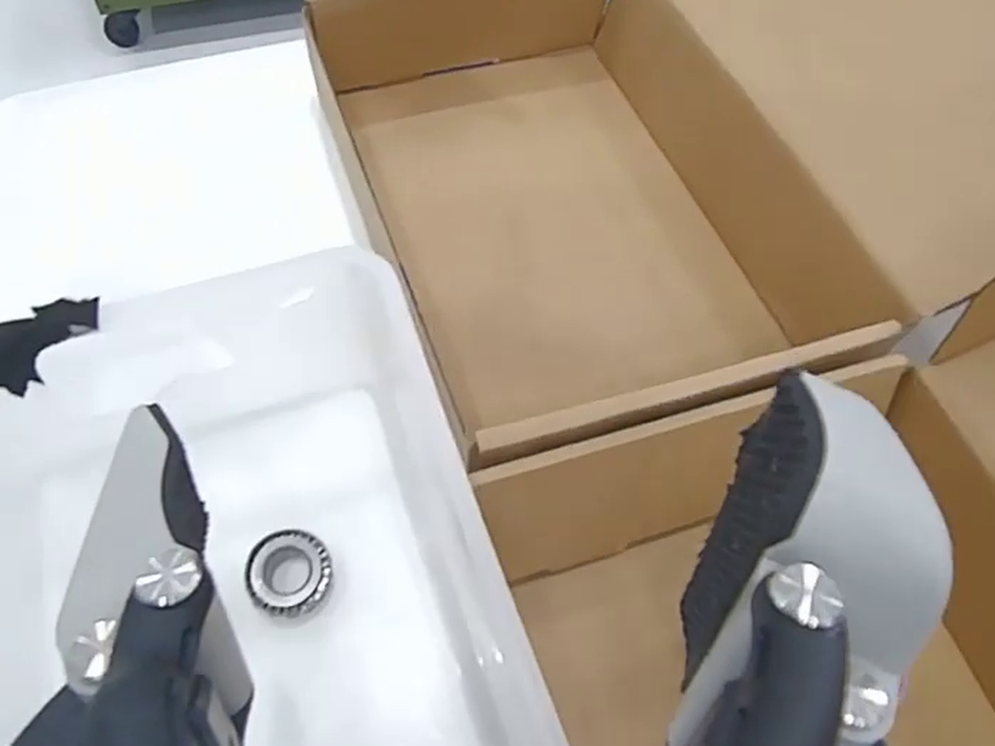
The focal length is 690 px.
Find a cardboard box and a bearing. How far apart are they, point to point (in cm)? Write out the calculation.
Cardboard box: pixel (626, 486), depth: about 28.1 cm
Bearing: pixel (286, 569), depth: about 30.7 cm
Gap across the image: about 15.2 cm
Depth gap = 30.7 - 28.1 = 2.6 cm
Distance = sqrt(gap across the image^2 + depth gap^2) = sqrt(15.2^2 + 2.6^2) = 15.4 cm
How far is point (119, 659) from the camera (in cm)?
8.0
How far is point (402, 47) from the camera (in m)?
0.446
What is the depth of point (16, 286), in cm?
38.7
